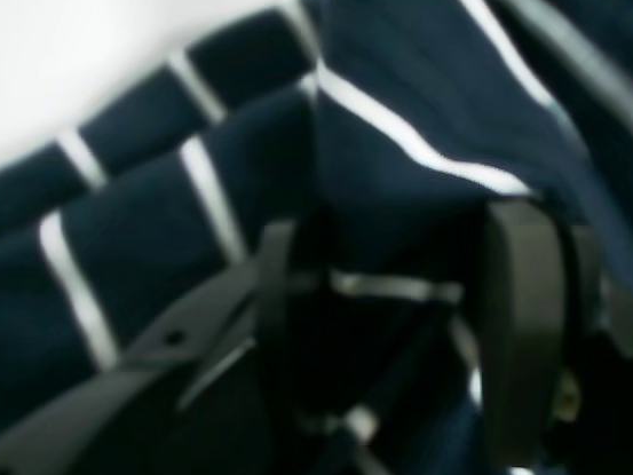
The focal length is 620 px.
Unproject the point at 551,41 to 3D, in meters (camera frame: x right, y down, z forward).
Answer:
(0.050, -0.042, 0.128)

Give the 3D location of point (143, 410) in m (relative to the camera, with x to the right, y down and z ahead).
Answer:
(-0.019, 0.020, 0.075)

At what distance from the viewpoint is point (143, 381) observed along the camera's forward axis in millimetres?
77

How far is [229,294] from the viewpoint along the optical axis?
0.319 feet

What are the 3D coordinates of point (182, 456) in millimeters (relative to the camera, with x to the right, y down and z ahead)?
(-16, 27, 80)

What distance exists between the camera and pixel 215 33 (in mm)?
143

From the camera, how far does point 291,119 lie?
12.9 centimetres

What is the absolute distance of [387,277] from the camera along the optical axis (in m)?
0.113

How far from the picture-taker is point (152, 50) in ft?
0.459

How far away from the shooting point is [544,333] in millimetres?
82

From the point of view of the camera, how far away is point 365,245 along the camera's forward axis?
0.111 meters

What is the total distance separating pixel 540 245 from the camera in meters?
0.085
